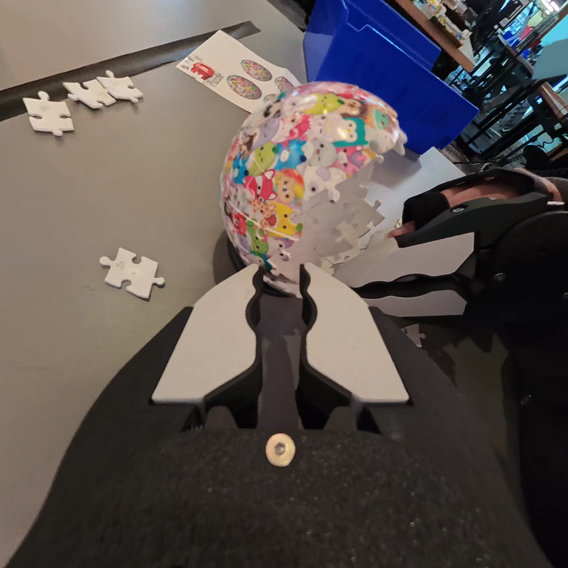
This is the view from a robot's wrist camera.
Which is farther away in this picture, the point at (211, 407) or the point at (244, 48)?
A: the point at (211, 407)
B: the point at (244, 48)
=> B
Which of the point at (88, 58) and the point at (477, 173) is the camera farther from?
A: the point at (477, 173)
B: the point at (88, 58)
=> B
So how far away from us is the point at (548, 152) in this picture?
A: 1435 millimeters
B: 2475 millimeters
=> B
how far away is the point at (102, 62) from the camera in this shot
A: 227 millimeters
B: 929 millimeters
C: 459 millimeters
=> A
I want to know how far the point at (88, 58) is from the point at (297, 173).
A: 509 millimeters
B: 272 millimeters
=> B
